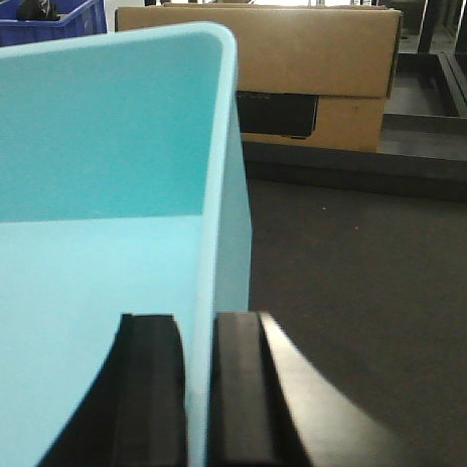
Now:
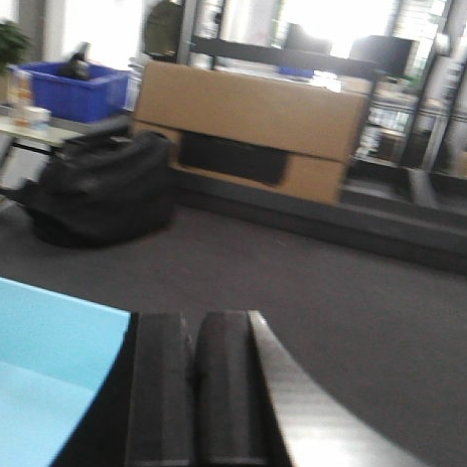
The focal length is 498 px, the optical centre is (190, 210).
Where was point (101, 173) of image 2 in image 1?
hidden
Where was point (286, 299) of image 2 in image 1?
[349, 294]
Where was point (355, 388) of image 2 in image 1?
[461, 421]
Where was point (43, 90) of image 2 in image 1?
[6, 38]
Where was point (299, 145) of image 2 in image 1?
[329, 86]
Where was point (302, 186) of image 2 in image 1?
[337, 134]
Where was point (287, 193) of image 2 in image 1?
[321, 145]
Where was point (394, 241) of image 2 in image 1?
[453, 181]
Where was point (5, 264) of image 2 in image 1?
hidden
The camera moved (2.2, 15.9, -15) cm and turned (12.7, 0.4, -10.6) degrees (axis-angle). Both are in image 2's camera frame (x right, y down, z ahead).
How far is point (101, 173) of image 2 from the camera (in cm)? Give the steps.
Match in image 1: hidden, so can't triangulate
Estimated depth ≈ 84.8 cm
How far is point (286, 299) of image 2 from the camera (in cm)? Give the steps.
Match in image 1: (349, 294)
Lens distortion: small
Corrected for the turn = (349, 294) rotated by (-12.7, -0.4, 10.6) degrees = (326, 444)
Shift in y = 444 - 299 = 145 px
Pixels from centre = 444 - 210 = 234 px
Depth = (focal length · move down - pixels from centre · move ahead) / shift = (498 · 15.9 - 234 · (-15)) / 145 = (7918.2 - (-3510)) / 145 = 11428.2 / 145 = 78.8 cm
